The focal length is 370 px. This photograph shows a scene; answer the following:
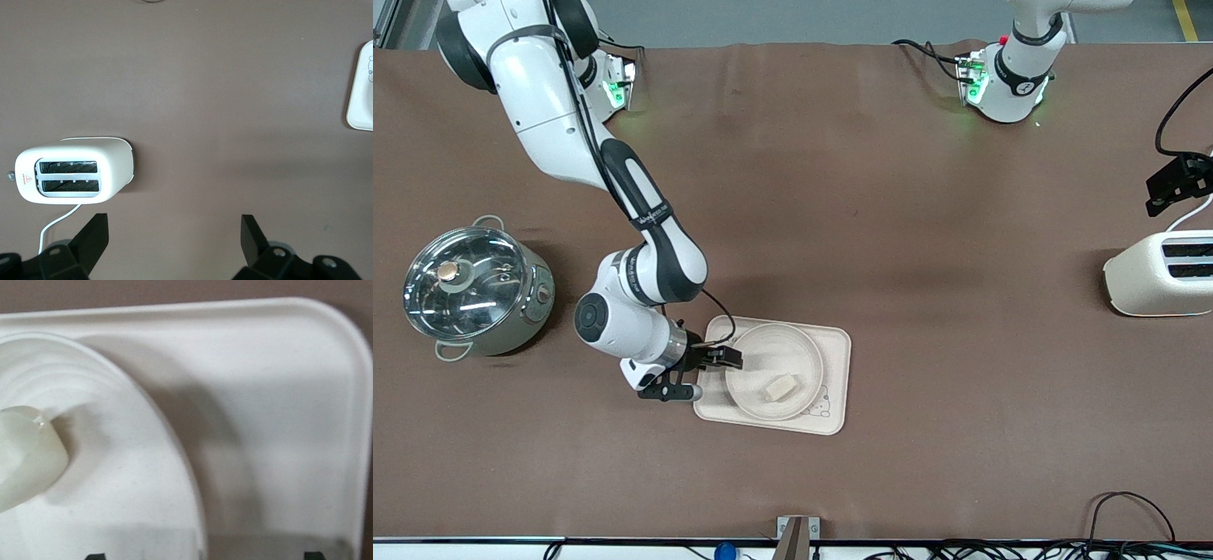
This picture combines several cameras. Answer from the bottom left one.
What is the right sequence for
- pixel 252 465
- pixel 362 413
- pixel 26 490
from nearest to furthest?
pixel 362 413 < pixel 252 465 < pixel 26 490

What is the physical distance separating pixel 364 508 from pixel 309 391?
0.172ft

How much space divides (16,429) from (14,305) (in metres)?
0.10

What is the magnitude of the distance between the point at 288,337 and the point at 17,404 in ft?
0.53

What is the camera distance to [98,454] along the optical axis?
0.21 metres

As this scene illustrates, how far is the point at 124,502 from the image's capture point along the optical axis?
7.84 inches

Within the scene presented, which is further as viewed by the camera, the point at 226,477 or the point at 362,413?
the point at 226,477

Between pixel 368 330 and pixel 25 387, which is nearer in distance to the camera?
pixel 368 330

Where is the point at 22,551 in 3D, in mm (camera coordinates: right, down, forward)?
(-104, 84, 244)

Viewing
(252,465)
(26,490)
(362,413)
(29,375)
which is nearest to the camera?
(362,413)

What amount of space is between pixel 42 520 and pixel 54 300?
0.13 metres

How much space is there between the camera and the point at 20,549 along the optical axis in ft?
0.80

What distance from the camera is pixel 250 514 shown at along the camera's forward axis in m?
0.16

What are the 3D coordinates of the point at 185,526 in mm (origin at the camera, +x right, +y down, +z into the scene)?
(0, 53, 181)

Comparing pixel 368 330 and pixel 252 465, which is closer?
pixel 368 330

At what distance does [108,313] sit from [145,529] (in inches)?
4.42

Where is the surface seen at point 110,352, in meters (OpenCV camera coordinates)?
(-0.039, -0.035, 0.198)

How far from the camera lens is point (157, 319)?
18.2 cm

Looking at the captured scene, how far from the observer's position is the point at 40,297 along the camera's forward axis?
227 millimetres

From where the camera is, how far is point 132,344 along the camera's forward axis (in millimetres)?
191

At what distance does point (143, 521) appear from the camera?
0.635 feet

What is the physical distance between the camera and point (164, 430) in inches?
7.09
